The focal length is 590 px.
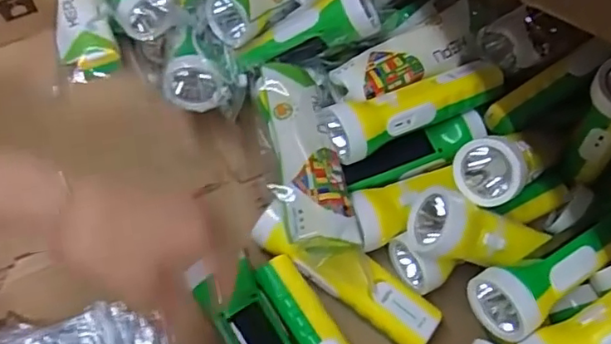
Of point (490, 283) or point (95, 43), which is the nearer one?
point (490, 283)

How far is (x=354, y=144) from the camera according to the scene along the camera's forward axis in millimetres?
498

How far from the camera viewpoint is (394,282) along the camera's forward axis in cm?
48.1

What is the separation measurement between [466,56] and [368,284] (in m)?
0.229

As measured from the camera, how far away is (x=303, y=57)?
548 mm

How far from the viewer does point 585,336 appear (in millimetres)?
400

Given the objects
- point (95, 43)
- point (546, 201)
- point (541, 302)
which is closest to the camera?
point (541, 302)

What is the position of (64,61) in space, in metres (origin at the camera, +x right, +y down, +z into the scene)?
(-0.242, -0.110, 0.591)

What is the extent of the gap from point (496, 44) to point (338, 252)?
242mm

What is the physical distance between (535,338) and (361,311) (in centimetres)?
13.2

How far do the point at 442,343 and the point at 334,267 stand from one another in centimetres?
11.1

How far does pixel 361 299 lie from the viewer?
18.66 inches

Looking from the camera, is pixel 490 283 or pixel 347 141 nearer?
pixel 490 283

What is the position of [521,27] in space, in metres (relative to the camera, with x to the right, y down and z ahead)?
(0.196, -0.131, 0.533)

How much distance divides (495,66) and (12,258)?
0.456 metres

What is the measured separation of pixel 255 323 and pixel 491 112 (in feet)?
0.896

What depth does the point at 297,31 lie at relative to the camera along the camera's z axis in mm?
528

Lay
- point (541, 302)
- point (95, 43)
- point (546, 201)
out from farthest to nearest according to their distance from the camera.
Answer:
point (95, 43), point (546, 201), point (541, 302)

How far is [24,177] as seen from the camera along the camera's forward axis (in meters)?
0.299

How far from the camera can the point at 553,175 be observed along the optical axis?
0.519 m

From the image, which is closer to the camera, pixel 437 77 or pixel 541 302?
pixel 541 302

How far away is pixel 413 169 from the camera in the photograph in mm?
534

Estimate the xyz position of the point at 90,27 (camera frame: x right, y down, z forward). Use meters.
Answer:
(-0.214, -0.144, 0.584)
